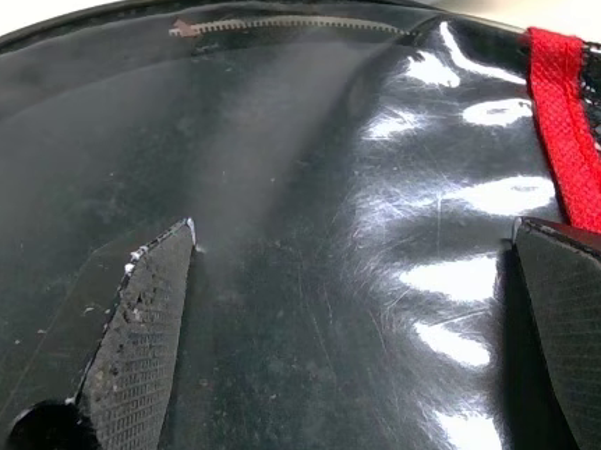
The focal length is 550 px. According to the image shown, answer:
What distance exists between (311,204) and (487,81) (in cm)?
5.4

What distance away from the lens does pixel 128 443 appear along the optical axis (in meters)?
0.069

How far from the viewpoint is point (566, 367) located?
3.26 inches

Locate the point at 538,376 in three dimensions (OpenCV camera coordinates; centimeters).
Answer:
(4.0, 2.5, 9.3)

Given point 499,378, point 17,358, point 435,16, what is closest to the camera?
point 17,358

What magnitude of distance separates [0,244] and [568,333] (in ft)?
0.349

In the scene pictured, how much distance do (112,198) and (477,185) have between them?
0.253ft

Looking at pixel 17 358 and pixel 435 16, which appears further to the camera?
pixel 435 16

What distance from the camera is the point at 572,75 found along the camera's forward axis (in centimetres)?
12.2

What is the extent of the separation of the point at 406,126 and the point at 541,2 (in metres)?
0.082

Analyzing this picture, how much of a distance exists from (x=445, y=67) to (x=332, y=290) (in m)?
0.065

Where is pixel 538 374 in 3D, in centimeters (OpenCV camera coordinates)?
(4.0, 2.5, 9.3)

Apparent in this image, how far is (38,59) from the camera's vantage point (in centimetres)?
13.6

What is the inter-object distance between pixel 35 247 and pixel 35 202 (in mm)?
12

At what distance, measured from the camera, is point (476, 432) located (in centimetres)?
8.8

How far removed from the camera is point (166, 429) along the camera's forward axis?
9.0 centimetres

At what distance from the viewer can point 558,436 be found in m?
0.087

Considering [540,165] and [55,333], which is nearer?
[55,333]

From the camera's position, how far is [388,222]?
11.1 centimetres

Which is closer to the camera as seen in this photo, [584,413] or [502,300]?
[584,413]

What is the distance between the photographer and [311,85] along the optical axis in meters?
0.133

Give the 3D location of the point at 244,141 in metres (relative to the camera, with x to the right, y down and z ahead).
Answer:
(-0.013, -0.019, 0.125)

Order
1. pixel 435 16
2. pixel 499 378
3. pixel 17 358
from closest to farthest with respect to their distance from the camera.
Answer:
pixel 17 358 < pixel 499 378 < pixel 435 16
